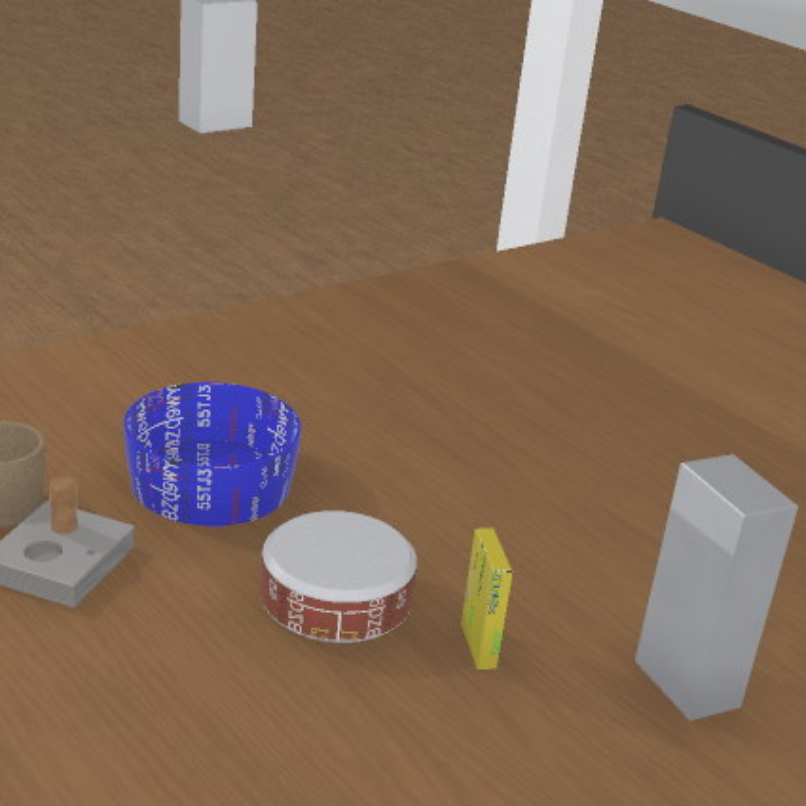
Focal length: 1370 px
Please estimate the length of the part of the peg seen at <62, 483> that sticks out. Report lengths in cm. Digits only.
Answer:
3
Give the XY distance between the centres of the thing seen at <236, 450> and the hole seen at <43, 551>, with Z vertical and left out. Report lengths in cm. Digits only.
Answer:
14
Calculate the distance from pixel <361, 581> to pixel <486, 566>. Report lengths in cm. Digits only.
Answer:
7
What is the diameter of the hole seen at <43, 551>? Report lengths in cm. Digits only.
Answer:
2
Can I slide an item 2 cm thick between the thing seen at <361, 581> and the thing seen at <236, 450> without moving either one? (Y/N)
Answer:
Y
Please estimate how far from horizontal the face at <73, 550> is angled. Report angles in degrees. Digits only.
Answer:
1
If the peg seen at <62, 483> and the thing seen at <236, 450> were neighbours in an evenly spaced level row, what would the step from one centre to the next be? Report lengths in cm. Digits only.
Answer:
11
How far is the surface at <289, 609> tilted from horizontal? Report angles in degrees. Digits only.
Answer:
90
